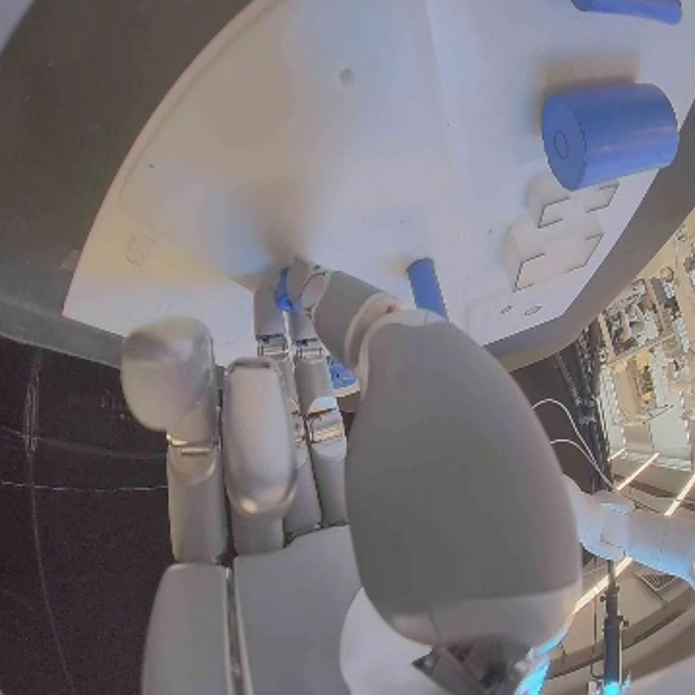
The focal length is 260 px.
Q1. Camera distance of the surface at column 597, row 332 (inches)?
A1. 21.5

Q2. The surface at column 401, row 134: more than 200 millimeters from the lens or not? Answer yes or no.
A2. No.

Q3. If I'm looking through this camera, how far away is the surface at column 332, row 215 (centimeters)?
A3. 11.8

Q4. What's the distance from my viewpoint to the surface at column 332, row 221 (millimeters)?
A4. 121

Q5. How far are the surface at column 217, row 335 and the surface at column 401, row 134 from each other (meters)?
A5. 0.170

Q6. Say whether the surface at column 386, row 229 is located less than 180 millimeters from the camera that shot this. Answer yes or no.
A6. Yes.

